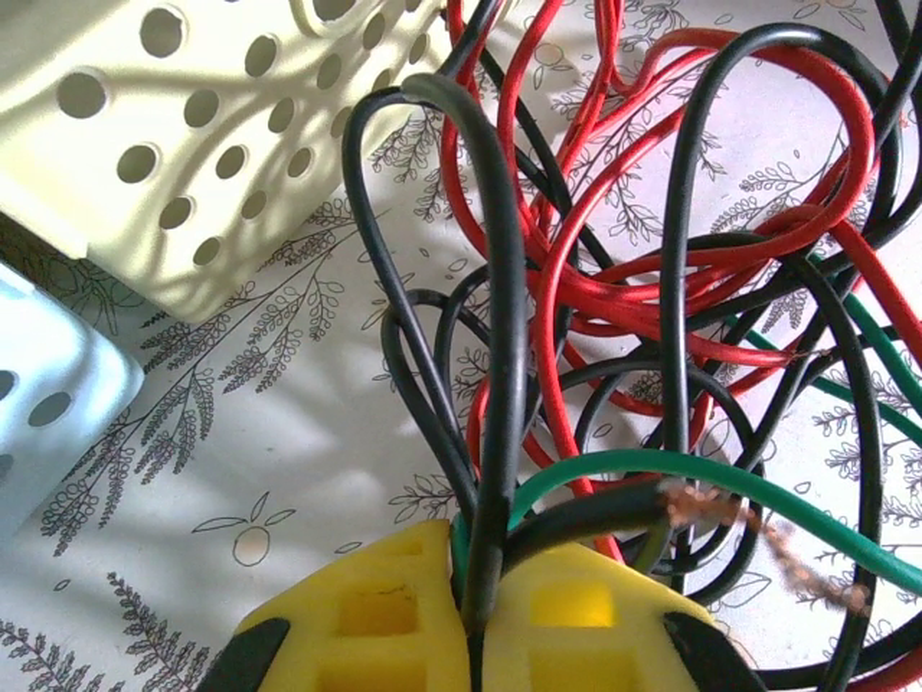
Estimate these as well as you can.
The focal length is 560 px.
Question: Robot: what's my move to the perforated basket at pixel (170, 130) in my own frame, on all axes, in m? Reply in plain English.
Answer: I can touch the perforated basket at pixel (170, 130) with my fingertips by moving 0.051 meters left, 0.064 meters up and 0.030 meters forward.

